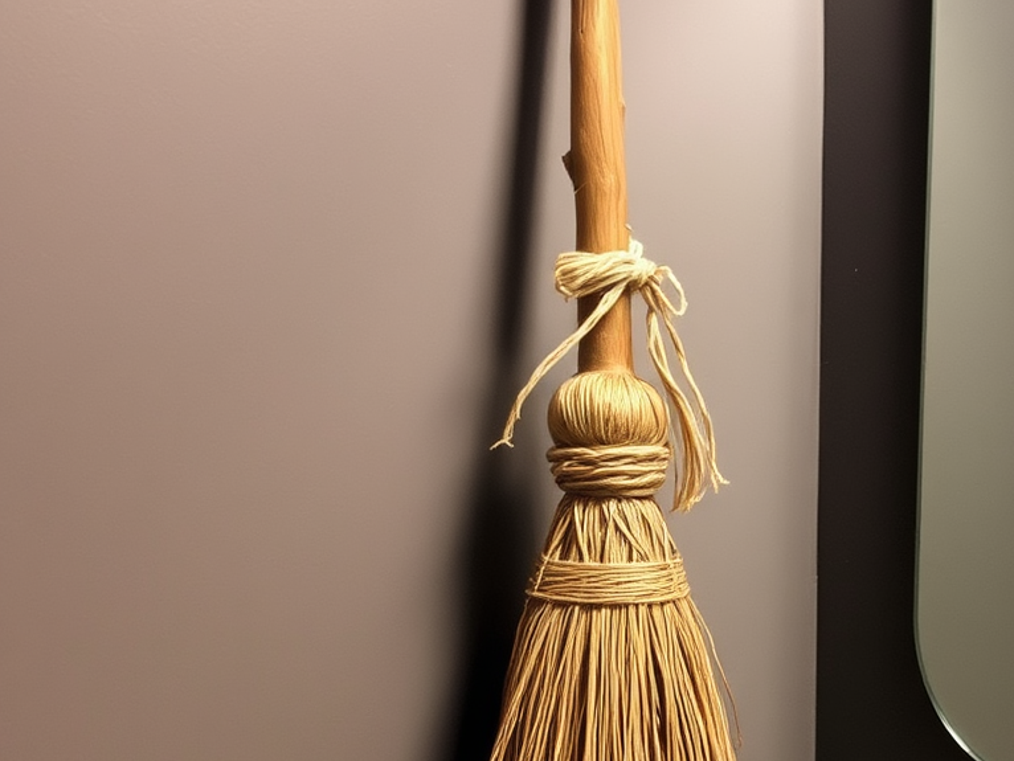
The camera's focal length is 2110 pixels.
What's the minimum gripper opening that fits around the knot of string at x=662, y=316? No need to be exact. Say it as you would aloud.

ten centimetres

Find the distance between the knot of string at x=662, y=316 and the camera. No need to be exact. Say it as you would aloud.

eighty-eight centimetres

